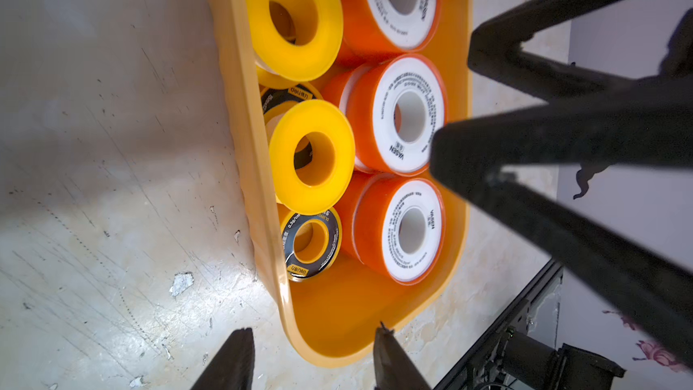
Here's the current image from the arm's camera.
[request] Is the plain yellow spool at (309, 188) less than 3.1 cm from where the fingers end?
[reply] No
